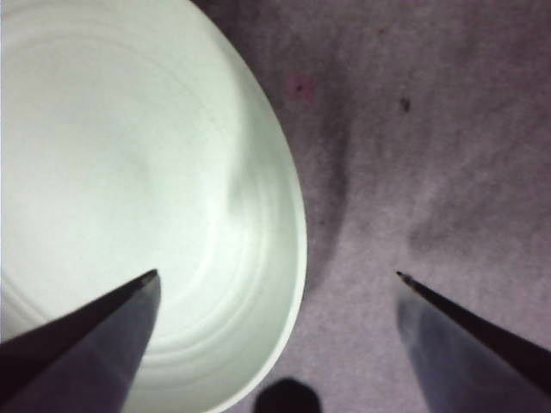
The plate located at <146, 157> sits 0.080 metres from the gripper's fingertips.
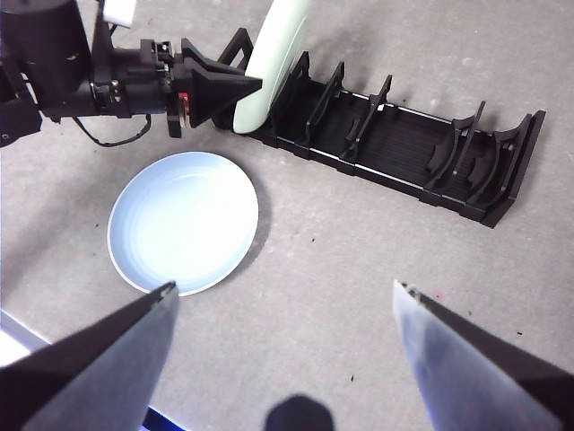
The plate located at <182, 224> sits 0.434 metres from the gripper's fingertips.
